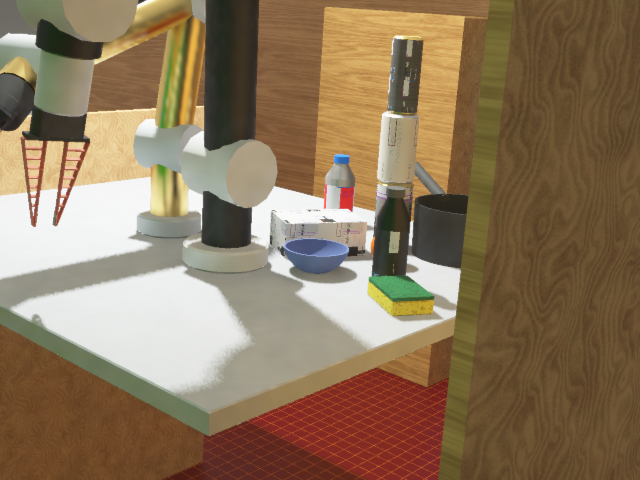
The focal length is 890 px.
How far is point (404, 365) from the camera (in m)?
3.085
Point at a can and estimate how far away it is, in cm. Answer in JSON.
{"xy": [405, 75], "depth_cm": 153.2}
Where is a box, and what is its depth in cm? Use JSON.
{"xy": [318, 228], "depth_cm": 152.3}
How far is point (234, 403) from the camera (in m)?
0.970
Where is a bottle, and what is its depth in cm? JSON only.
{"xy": [391, 235], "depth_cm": 136.7}
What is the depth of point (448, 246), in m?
1.523
